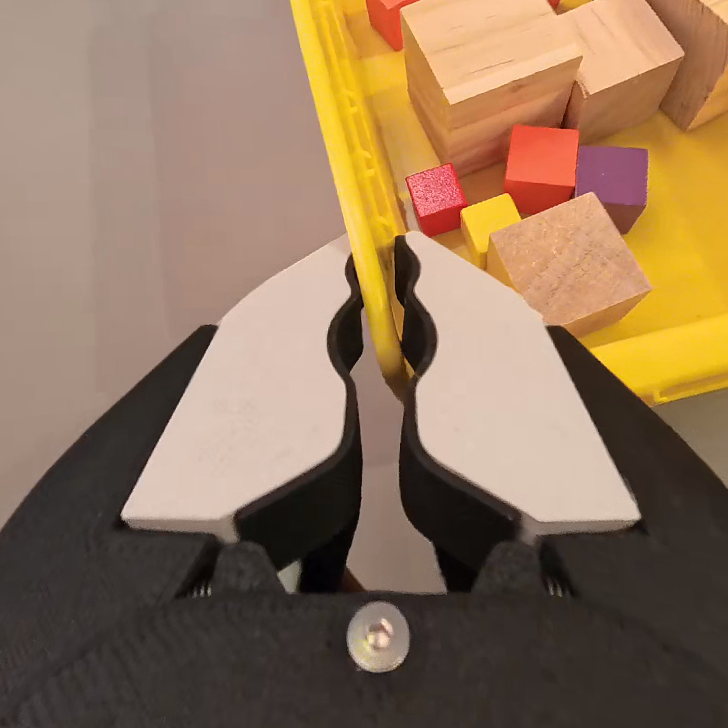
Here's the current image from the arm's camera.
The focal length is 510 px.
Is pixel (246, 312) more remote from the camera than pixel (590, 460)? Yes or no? yes
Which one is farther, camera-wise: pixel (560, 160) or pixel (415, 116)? pixel (415, 116)
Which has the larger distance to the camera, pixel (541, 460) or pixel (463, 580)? pixel (463, 580)
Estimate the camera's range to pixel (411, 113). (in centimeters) approx. 22.3cm
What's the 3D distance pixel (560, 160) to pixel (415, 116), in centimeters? approx. 7.6cm
